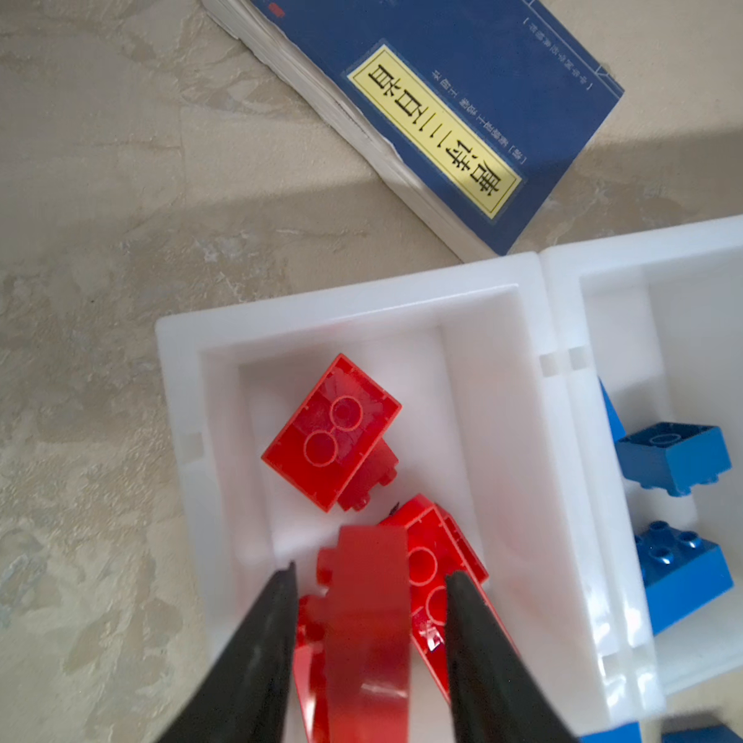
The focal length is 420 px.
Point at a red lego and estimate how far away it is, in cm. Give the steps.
Location: (329, 452)
Endpoints: (303, 492), (386, 392)
Apparent size = √((386 − 303)² + (492 − 392)²) = 130 px
Actual size ≈ 4.7 cm
Distance = focal length × actual size ÷ apparent size = 420 × 4.7 ÷ 130 = 15.2 cm
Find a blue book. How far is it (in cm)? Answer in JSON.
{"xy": [470, 81], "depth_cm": 20.5}
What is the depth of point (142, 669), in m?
0.18
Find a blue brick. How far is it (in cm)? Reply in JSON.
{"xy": [672, 457], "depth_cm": 18.6}
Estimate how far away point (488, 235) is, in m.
0.19
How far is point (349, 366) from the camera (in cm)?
16.2
